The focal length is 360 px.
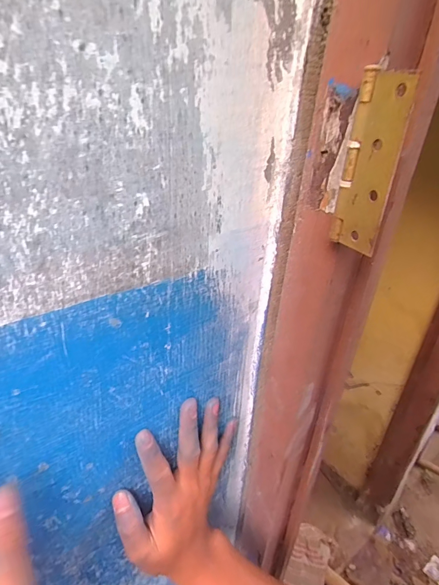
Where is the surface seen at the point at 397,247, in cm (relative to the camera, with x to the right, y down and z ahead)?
(61.5, -15.5, 123.9)

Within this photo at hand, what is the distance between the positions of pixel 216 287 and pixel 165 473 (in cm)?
16.4

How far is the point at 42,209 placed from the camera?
0.175 metres

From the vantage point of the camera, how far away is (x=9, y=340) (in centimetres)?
19.1

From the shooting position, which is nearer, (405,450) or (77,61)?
(77,61)

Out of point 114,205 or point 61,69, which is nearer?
point 61,69

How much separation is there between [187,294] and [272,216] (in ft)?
0.299

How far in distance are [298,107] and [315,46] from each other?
35 millimetres

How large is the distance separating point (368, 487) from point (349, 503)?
344 millimetres

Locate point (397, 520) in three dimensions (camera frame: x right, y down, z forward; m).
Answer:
(0.822, 1.052, 1.652)

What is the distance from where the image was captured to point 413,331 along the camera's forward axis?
1.277 metres

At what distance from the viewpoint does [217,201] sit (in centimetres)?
24.2

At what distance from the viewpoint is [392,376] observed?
1.422 m

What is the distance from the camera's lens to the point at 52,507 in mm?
262

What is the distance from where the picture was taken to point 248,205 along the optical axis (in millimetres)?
262

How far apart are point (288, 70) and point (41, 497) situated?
334mm

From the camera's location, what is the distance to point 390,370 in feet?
4.644

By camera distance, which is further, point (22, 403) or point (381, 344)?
point (381, 344)

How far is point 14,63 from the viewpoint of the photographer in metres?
0.145

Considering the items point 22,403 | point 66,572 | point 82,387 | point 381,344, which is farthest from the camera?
point 381,344

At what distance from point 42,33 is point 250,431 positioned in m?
0.381

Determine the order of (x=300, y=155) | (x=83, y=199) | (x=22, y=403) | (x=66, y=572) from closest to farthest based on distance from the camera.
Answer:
1. (x=83, y=199)
2. (x=22, y=403)
3. (x=300, y=155)
4. (x=66, y=572)

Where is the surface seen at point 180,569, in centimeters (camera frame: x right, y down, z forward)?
(-3.5, 25.2, 32.6)
